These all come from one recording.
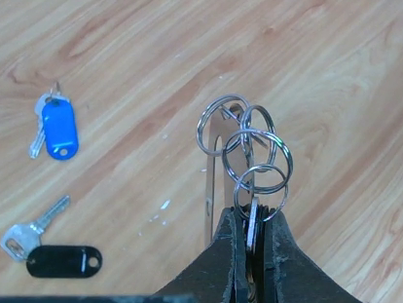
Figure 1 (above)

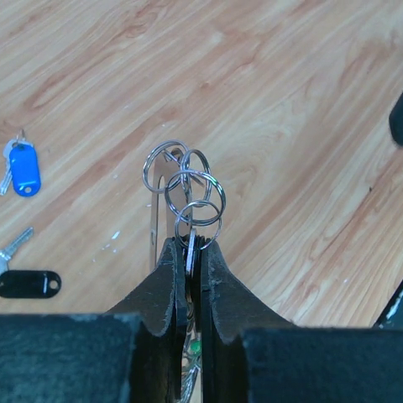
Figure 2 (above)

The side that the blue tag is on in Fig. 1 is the left.
